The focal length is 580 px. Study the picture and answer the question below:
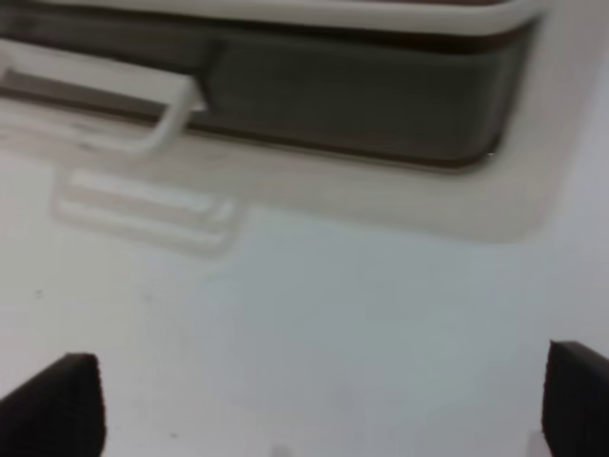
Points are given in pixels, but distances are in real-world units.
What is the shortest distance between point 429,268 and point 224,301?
0.293 ft

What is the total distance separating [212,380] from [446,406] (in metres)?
0.096

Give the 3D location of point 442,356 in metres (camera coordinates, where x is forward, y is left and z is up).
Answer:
(0.230, -0.054, -0.050)

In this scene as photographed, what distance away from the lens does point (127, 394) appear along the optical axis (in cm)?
25.3

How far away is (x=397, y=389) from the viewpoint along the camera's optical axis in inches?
9.07

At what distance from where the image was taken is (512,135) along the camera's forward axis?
248 mm

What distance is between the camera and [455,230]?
9.48 inches

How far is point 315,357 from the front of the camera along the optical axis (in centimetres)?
23.9

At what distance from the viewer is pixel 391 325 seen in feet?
0.777

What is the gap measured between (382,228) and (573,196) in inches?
3.05

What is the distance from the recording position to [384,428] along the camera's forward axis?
8.97 inches

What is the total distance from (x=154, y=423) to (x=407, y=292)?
0.119 metres

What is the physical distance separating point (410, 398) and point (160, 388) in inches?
4.13

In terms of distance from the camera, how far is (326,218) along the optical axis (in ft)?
0.835

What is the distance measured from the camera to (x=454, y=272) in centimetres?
23.7

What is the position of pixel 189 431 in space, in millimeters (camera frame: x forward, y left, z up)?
(241, 48, -84)

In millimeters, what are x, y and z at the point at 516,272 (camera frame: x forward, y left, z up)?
(233, -84, -17)

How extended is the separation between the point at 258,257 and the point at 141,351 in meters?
0.065
